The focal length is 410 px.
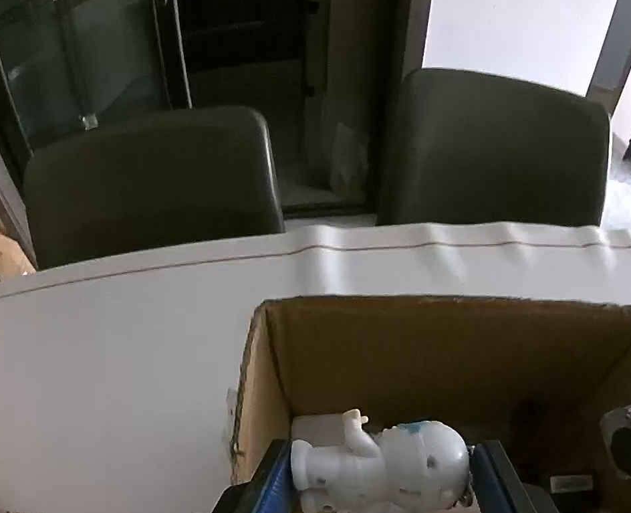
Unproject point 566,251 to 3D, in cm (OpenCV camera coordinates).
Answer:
(29.6, -1.8, 42.9)

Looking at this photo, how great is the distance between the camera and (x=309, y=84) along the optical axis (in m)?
1.41

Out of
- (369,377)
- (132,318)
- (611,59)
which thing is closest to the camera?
(369,377)

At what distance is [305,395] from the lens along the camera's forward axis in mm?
252

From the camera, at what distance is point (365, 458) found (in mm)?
101

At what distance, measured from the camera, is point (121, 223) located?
0.49 m

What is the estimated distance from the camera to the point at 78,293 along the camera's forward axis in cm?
42.5

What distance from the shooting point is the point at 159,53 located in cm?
112.6

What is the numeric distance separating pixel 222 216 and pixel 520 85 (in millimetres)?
478

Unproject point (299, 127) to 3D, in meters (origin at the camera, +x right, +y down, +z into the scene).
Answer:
(-0.102, -0.679, 2.089)

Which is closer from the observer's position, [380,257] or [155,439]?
[155,439]

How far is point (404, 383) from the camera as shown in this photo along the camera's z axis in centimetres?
23.9

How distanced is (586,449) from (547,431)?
0.04m

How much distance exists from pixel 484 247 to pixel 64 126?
1.47m

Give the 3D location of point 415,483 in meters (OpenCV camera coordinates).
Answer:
(0.025, 0.059, 0.093)

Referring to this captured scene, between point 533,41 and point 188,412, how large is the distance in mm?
1326

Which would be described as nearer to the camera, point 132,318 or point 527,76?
point 132,318

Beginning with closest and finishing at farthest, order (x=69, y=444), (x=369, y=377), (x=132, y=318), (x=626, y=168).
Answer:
(x=369, y=377), (x=69, y=444), (x=132, y=318), (x=626, y=168)

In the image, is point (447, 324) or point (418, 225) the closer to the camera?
point (447, 324)

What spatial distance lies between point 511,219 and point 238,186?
1.415 feet

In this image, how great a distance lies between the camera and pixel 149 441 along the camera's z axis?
297 mm

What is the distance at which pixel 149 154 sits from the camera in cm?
46.3

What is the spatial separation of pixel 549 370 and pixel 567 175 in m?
0.50
